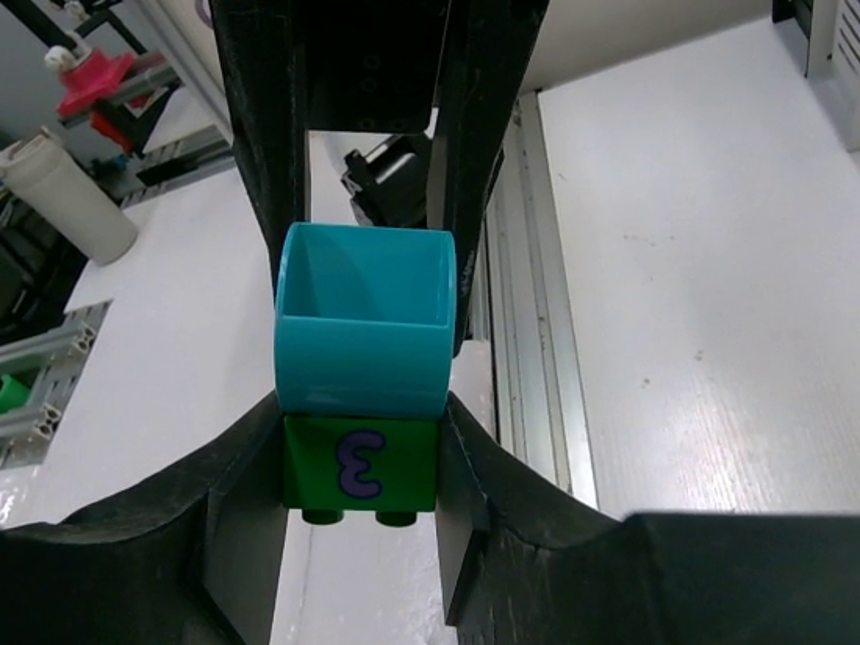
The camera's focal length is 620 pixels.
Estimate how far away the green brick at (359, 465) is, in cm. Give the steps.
Real size ≈ 1.9 cm
Endpoints: (358, 510), (361, 419)
Apparent size = √((361 − 358)² + (510 − 419)²) = 91 px
Depth = focal length × real size / apparent size = 620 × 1.9 / 91 = 12.9 cm
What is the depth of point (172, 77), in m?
1.256
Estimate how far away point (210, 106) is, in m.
0.772
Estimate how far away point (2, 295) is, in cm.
194.5
